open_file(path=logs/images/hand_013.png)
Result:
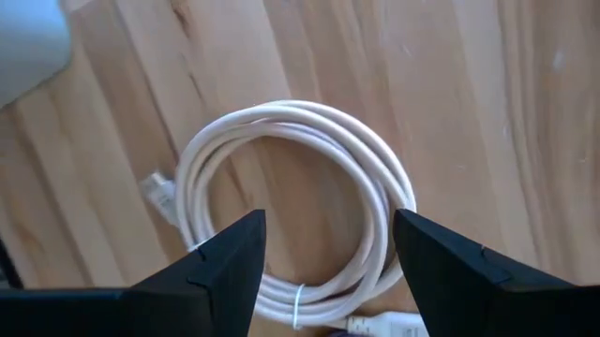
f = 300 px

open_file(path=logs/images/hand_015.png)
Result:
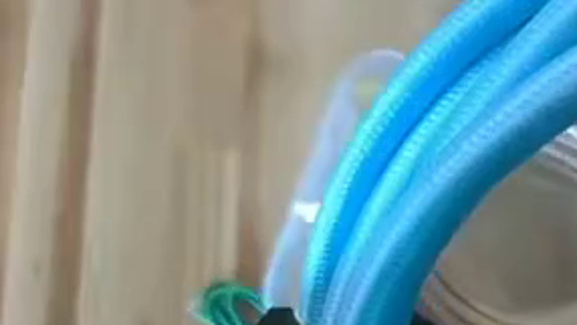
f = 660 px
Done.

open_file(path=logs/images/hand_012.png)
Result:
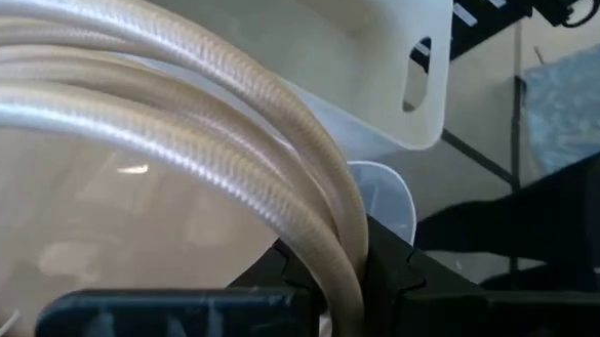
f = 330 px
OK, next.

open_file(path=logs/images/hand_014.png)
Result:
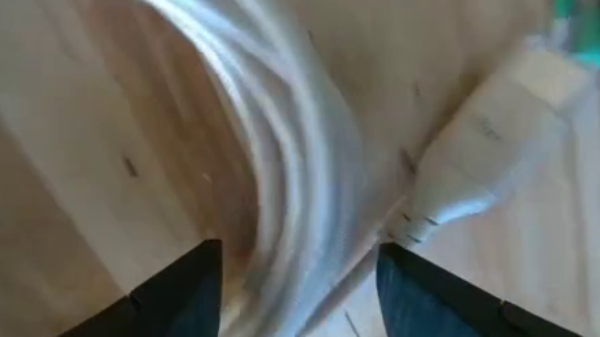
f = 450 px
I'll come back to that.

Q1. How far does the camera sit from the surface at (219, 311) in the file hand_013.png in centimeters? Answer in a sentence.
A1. The surface at (219, 311) in the file hand_013.png appears at a camera distance of 6 cm.

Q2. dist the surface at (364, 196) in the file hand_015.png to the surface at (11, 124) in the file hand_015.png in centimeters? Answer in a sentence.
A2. A string stretched from the surface at (364, 196) in the file hand_015.png to the surface at (11, 124) in the file hand_015.png would measure 35 cm.

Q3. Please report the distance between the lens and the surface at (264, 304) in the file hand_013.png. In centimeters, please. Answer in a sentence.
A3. The distance from the camera to the surface at (264, 304) in the file hand_013.png is 20 cm.

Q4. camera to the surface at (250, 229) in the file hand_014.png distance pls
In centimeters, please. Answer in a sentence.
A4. The surface at (250, 229) in the file hand_014.png appears at a camera distance of 11 cm.

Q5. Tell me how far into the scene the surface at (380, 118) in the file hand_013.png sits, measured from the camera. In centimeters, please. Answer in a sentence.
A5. Seen from the camera, the surface at (380, 118) in the file hand_013.png lies at a depth of 16 cm.

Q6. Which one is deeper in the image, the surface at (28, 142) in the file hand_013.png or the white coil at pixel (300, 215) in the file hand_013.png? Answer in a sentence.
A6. Out of the white coil at pixel (300, 215) in the file hand_013.png and the surface at (28, 142) in the file hand_013.png, the one further from the camera is the surface at (28, 142) in the file hand_013.png.

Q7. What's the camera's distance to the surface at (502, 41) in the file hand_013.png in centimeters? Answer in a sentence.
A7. The surface at (502, 41) in the file hand_013.png sits 14 cm from the camera.

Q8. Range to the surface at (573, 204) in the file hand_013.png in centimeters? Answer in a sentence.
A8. In camera coordinates, the surface at (573, 204) in the file hand_013.png has a depth of 14 cm.

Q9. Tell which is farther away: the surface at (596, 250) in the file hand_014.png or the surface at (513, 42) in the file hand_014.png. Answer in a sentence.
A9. Between the surface at (596, 250) in the file hand_014.png and the surface at (513, 42) in the file hand_014.png, the more distant from the lens is the surface at (596, 250) in the file hand_014.png.

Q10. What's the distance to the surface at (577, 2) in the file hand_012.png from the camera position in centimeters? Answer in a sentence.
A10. Looking through the camera, the surface at (577, 2) in the file hand_012.png is about 45 cm away.

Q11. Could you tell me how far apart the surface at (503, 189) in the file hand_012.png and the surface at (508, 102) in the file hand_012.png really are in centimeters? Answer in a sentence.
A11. As the crow flies, the surface at (503, 189) in the file hand_012.png to the surface at (508, 102) in the file hand_012.png is 62 cm.

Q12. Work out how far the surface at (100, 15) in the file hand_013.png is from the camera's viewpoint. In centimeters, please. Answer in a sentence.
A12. The range from the camera to the surface at (100, 15) in the file hand_013.png is 19 cm.

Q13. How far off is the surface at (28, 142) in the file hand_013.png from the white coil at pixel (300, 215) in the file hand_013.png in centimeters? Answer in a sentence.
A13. Measured in 3D, the distance from the white coil at pixel (300, 215) in the file hand_013.png to the surface at (28, 142) in the file hand_013.png is 23 cm.

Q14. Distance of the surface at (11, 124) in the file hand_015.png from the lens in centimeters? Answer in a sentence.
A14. The surface at (11, 124) in the file hand_015.png lies at roughly 39 cm from the camera.

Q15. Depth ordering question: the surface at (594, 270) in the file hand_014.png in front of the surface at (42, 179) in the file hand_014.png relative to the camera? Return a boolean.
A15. False

